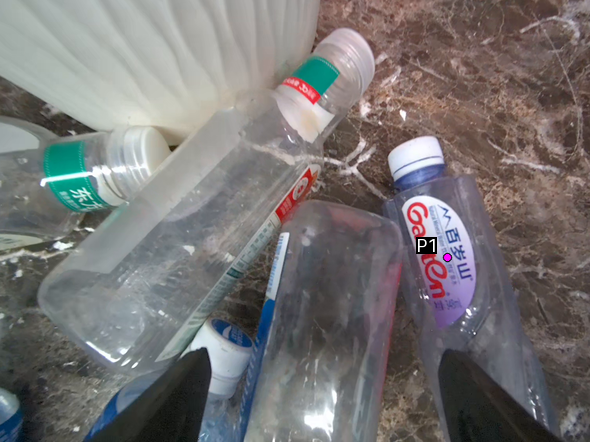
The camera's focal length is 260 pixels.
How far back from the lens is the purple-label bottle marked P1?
~13.2 centimeters
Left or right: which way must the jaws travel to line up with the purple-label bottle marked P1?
Right
